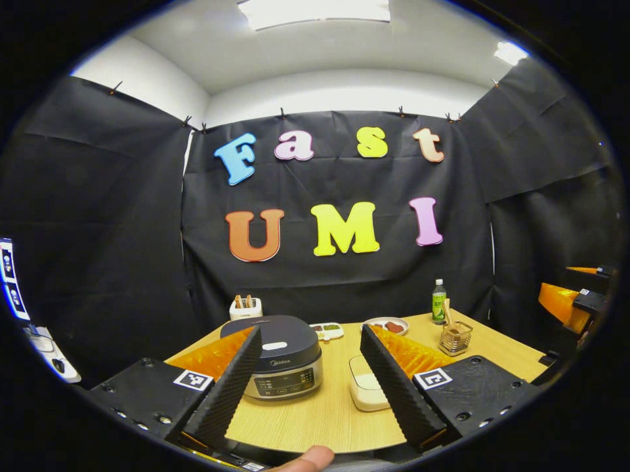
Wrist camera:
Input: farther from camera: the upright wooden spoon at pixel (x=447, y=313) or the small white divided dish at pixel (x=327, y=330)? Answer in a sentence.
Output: That would be the small white divided dish.
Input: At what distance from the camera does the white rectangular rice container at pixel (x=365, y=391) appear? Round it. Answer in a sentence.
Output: It's about 33 cm away.
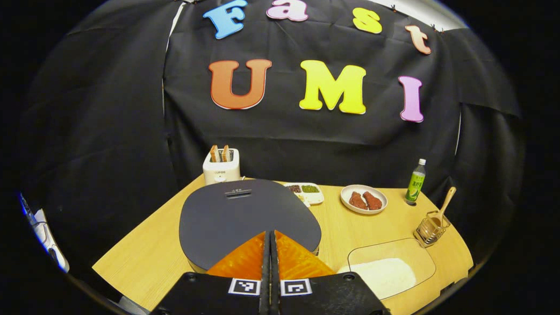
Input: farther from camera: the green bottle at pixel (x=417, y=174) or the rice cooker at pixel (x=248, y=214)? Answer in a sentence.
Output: That would be the green bottle.
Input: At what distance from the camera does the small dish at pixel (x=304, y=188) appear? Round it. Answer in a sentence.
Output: It's about 70 cm away.
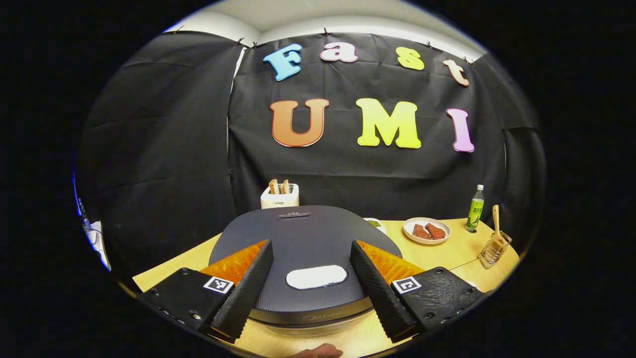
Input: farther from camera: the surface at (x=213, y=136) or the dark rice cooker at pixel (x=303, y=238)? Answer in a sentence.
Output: That would be the surface at (x=213, y=136).
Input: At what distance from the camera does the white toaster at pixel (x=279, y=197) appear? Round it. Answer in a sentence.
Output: It's about 48 cm away.
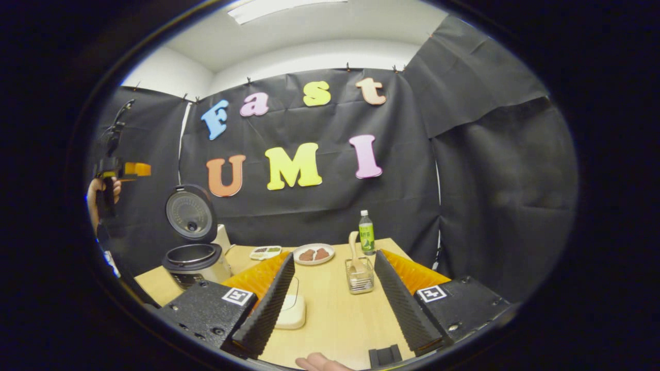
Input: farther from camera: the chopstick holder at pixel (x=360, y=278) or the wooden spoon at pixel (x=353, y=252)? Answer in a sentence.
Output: That would be the wooden spoon.
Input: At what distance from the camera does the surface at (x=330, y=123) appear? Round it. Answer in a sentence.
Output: It's about 102 cm away.
